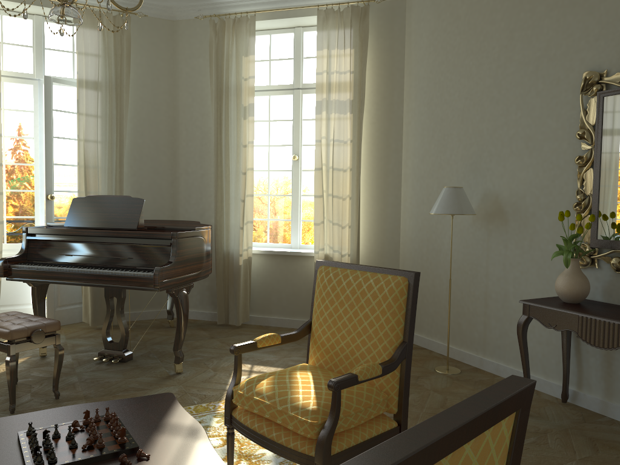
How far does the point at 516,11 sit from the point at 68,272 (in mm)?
4098

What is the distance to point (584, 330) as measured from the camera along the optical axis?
3.19 meters

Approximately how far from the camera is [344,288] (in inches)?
108

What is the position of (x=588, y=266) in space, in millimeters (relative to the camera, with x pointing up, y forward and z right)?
(-231, 3691, 1913)

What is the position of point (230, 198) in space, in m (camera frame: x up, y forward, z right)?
(0.38, 6.00, -0.89)

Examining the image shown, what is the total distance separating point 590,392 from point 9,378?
3.90 m

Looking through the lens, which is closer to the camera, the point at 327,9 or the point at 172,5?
the point at 327,9

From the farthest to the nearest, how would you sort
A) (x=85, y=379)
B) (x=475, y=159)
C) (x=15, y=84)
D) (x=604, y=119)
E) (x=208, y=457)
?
(x=15, y=84)
(x=475, y=159)
(x=85, y=379)
(x=604, y=119)
(x=208, y=457)

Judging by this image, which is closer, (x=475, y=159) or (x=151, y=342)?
(x=475, y=159)

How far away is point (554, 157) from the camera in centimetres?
397

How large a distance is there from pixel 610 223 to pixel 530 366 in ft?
4.25

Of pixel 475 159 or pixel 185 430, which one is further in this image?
pixel 475 159

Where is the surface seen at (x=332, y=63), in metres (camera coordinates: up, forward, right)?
(1.75, 5.54, 0.23)

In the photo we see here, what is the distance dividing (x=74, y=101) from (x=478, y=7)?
4.30m

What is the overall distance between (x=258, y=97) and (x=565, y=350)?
4261 millimetres

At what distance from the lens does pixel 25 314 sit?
12.8ft

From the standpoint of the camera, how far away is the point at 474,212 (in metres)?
4.38

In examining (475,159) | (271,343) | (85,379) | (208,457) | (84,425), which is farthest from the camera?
(475,159)

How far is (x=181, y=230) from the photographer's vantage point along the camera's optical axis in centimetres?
446

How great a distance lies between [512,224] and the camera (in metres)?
4.32

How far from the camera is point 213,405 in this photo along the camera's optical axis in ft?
12.0

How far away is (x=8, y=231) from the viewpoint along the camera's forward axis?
19.2 feet

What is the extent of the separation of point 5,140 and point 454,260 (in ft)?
15.9
